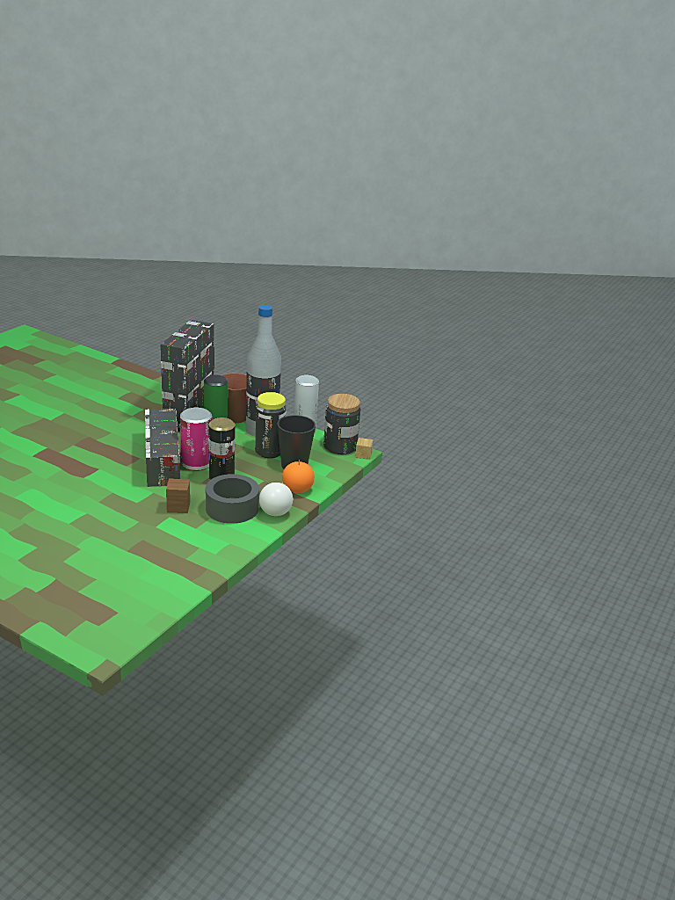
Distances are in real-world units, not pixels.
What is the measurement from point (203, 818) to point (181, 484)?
750mm

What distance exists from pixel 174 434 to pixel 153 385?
1.291 feet

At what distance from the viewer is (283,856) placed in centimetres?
184.5

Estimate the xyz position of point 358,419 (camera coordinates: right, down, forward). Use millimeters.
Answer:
(46, -67, 1956)

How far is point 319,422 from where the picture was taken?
3517mm

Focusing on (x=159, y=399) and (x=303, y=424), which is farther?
(x=159, y=399)

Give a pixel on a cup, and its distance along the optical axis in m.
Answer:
(295, 439), 1.851 m

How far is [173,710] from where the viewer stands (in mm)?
2168

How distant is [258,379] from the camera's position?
6.413 ft

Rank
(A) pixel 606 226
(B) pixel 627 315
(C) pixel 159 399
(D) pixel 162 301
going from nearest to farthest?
(C) pixel 159 399, (D) pixel 162 301, (B) pixel 627 315, (A) pixel 606 226

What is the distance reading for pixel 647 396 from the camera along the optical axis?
12.914 ft

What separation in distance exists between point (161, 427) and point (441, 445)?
1720 mm

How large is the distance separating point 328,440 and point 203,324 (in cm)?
39.8

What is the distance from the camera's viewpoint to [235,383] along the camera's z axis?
210.3cm

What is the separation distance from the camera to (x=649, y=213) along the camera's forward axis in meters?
5.258

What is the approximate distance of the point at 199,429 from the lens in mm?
1829

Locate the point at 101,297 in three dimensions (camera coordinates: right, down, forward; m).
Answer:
(-1.207, -0.780, 4.528)

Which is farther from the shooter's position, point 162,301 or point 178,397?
point 162,301
